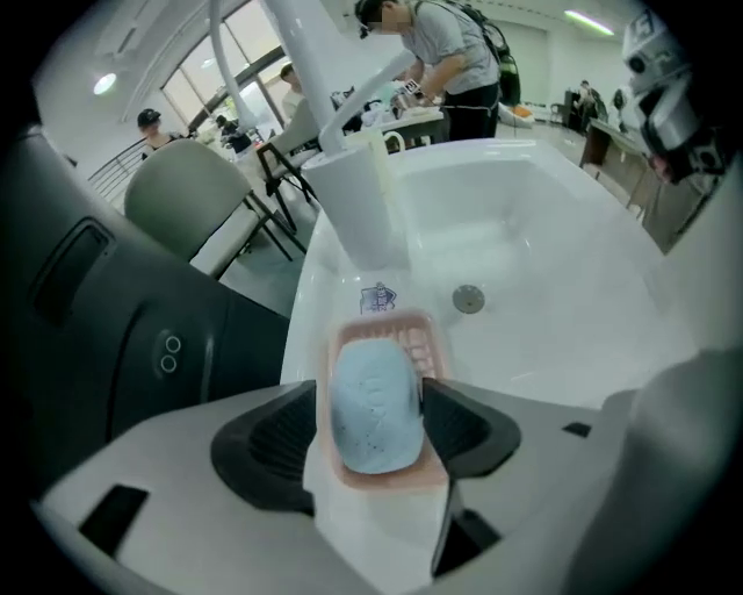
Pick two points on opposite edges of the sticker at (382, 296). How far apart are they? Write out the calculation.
Actual size ≈ 3.4 cm
Edge pixels: (361, 298), (396, 295)
Size in the image = sqrt((396 - 361)^2 + (298 - 295)^2) = 35 px
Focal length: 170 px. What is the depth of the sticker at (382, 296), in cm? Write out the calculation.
Distance from the camera = focal length * actual size / size in the image = 170 * 3.4 / 35 = 16.5 cm
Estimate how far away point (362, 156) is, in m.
0.104
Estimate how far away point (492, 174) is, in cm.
25.5
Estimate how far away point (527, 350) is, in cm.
22.4
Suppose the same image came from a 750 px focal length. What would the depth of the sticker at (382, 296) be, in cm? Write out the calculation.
Distance from the camera = focal length * actual size / size in the image = 750 * 3.4 / 35 = 72.9 cm
